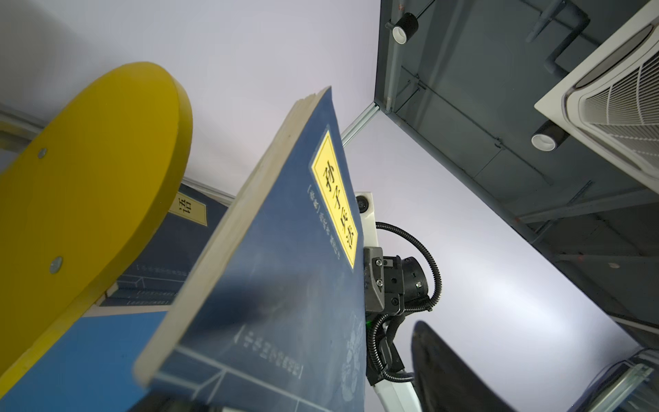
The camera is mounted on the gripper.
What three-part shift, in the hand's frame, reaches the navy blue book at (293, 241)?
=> 1.1 centimeters left, then 3.4 centimeters up, then 1.4 centimeters forward.
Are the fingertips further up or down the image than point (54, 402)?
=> Up.
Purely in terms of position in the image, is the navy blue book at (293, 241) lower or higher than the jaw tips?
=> Higher.
